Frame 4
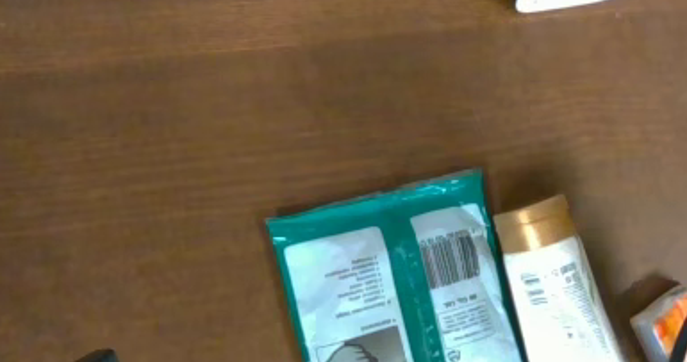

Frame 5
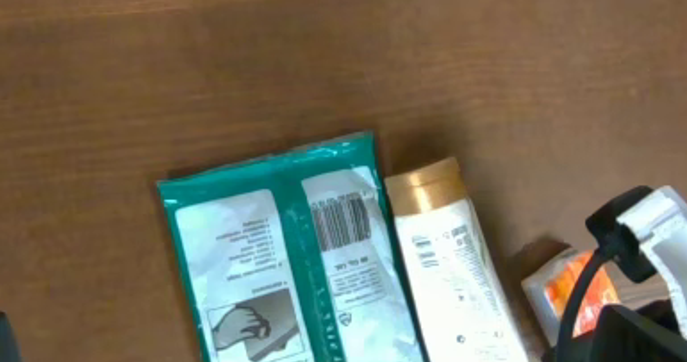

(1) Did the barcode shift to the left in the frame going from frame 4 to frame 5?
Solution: Yes.
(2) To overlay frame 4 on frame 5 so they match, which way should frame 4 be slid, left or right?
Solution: Left.
